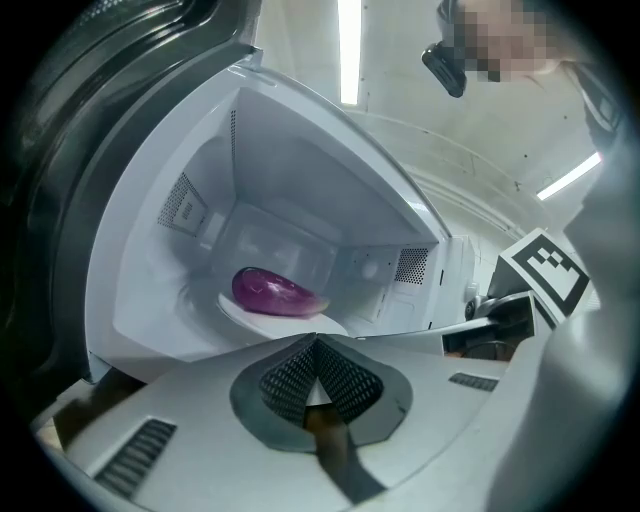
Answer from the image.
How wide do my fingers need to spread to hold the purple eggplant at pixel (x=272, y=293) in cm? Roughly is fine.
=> Maybe 4 centimeters.
